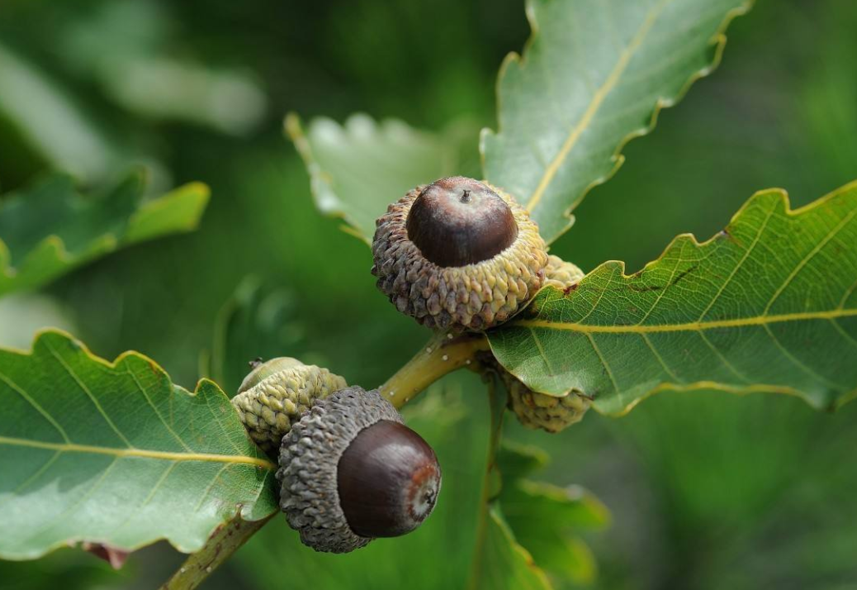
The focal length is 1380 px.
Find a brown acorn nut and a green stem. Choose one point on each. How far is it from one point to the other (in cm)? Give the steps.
Brown acorn nut: pixel (457, 254), depth ≈ 16.2 cm
Green stem: pixel (433, 364), depth ≈ 16.7 cm
Difference across the image ≈ 1.3 cm
Depth difference = 16.7 - 16.2 = 0.5 cm
Distance = √(difference across the image² + depth difference²) = √(1.3² + 0.5²) = 1.4 cm
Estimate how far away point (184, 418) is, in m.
0.159
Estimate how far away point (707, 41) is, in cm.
19.5
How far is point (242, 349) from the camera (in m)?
0.229
